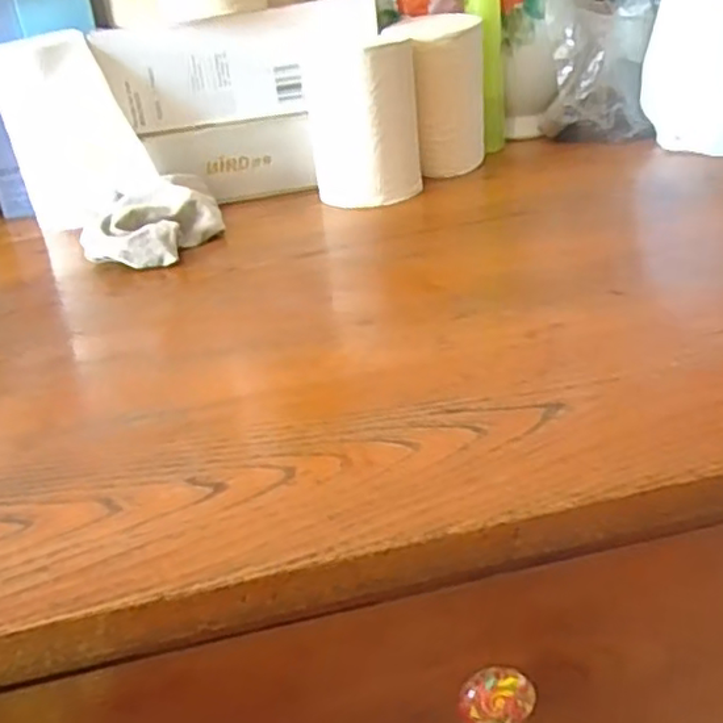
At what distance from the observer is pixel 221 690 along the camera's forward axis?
30.3 cm

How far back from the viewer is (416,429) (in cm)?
32.5

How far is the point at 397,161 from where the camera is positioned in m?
0.631

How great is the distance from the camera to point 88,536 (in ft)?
0.931

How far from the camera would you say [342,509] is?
0.280 metres

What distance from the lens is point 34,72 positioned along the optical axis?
0.644m

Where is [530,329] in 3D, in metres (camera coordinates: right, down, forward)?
(0.090, -0.017, 0.399)

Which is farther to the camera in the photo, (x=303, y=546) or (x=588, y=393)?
(x=588, y=393)

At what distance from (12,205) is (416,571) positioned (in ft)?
2.098

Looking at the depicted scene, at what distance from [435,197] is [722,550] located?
1.410 feet

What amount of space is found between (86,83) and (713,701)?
2.211ft

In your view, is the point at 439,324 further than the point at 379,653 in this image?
Yes

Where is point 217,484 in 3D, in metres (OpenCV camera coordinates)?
(-0.059, 0.050, 0.304)

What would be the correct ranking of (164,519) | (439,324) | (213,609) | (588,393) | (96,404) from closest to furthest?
(213,609) → (164,519) → (588,393) → (96,404) → (439,324)

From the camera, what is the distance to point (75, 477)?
1.058ft

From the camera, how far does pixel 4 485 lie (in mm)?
320

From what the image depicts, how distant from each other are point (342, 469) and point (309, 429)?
38 millimetres

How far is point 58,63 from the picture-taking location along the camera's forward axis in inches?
25.70

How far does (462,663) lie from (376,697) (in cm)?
4.0

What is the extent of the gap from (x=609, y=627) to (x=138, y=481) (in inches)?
8.64

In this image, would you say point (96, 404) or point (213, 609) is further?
point (96, 404)

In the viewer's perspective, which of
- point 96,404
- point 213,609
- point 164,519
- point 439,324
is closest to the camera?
point 213,609

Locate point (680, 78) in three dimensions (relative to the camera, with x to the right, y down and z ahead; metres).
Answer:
(0.292, -0.259, 0.683)
